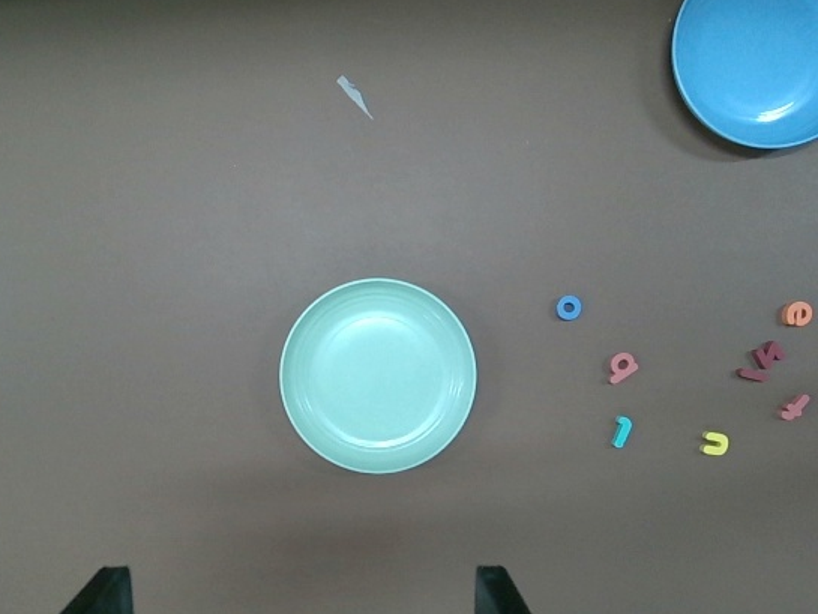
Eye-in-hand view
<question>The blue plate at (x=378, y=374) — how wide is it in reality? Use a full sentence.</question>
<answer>The estimated width of the blue plate at (x=378, y=374) is 7.7 inches.</answer>
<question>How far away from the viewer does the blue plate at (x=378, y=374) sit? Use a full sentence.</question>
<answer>Judging by eye, the blue plate at (x=378, y=374) is 23.8 inches from the camera.</answer>
